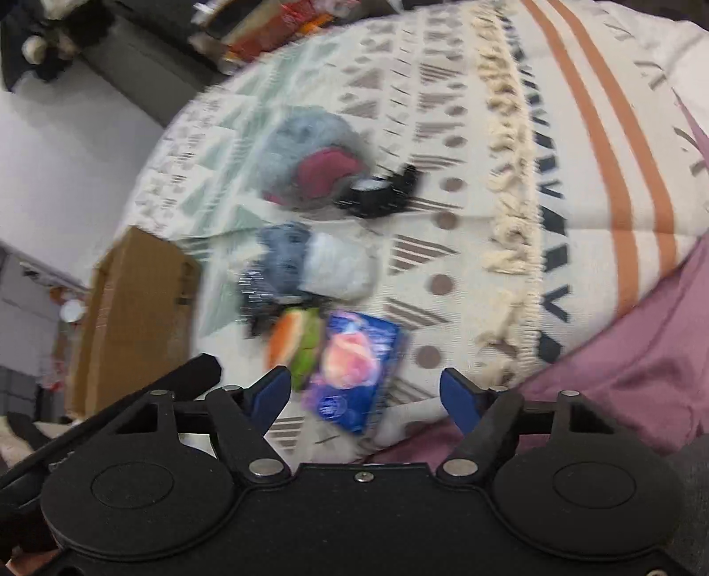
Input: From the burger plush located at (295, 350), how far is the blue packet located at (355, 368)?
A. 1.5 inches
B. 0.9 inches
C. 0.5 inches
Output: A. 1.5 inches
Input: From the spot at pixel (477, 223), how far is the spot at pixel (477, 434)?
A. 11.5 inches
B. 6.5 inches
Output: B. 6.5 inches
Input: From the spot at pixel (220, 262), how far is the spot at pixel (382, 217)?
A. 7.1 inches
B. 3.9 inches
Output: A. 7.1 inches
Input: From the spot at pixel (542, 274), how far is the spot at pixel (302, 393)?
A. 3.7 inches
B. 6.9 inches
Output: B. 6.9 inches
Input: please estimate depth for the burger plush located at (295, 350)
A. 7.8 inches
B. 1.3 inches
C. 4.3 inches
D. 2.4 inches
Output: A. 7.8 inches
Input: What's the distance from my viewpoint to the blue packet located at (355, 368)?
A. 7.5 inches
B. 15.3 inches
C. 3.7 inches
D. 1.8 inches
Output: A. 7.5 inches
